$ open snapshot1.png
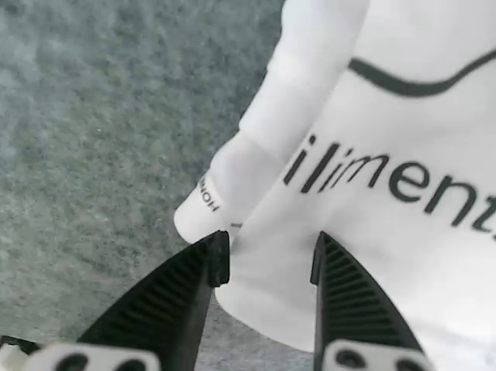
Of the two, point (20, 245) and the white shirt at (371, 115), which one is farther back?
point (20, 245)
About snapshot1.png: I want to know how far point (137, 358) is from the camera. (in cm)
approximately 7.3 cm
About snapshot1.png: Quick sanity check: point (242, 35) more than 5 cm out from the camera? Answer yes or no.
yes
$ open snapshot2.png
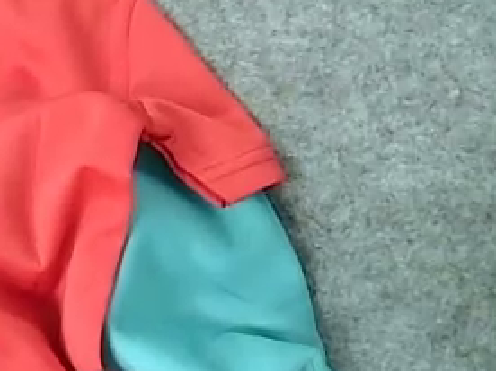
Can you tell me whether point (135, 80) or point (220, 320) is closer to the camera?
point (220, 320)
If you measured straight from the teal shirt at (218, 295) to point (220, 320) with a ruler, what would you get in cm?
approximately 0.9 cm
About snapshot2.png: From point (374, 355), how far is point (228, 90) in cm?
approximately 12.9 cm
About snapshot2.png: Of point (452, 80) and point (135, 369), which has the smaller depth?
point (135, 369)
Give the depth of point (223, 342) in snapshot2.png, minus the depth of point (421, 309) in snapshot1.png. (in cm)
14.5 cm
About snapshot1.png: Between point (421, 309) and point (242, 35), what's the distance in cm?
approximately 12.4 cm
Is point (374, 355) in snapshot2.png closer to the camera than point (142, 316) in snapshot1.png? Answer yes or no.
no
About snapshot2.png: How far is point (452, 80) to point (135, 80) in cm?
approximately 13.4 cm
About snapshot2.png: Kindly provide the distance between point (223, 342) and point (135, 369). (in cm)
approximately 4.0 cm
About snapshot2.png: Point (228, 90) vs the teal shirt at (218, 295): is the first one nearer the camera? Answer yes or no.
no
